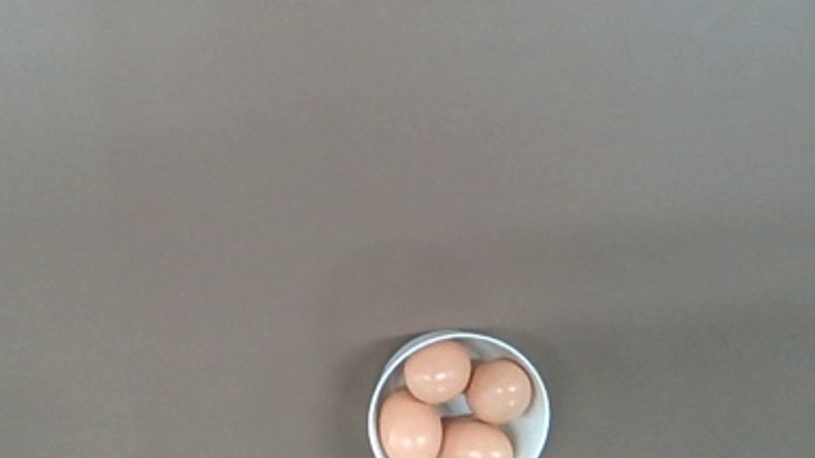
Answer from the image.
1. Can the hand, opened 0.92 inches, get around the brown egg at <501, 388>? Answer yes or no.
No.
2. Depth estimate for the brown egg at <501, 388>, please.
0.529 metres.
